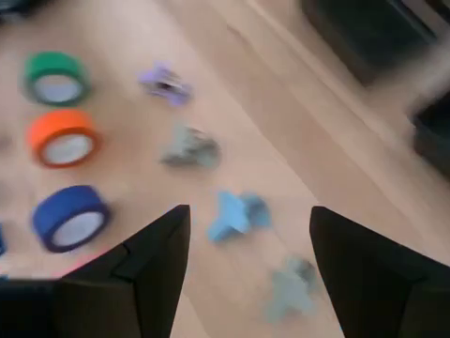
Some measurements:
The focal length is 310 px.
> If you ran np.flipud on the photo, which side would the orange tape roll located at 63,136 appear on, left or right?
Left.
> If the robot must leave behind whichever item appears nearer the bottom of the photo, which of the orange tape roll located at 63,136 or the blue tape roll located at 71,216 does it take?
The orange tape roll.
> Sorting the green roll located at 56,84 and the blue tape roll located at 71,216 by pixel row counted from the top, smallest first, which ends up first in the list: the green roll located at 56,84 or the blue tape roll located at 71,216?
The green roll.
